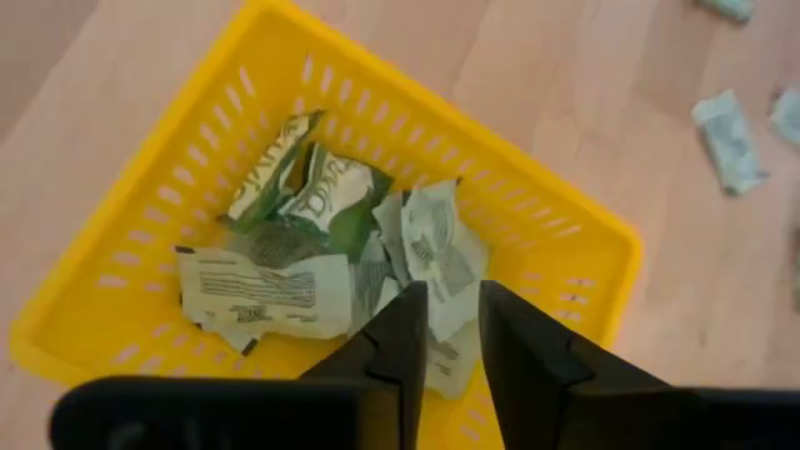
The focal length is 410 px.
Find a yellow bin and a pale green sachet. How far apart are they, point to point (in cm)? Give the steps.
Yellow bin: at (101, 325), depth ≈ 10.3 cm
Pale green sachet: at (718, 114), depth ≈ 24.6 cm
Difference across the image ≈ 28.8 cm
Depth difference = 24.6 - 10.3 = 14.3 cm
Total distance = sqrt(difference across the image^2 + depth difference^2) = sqrt(28.8^2 + 14.3^2) = 32.2 cm
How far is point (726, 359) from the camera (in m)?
0.23
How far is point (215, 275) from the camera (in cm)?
13.4
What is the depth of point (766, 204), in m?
0.25
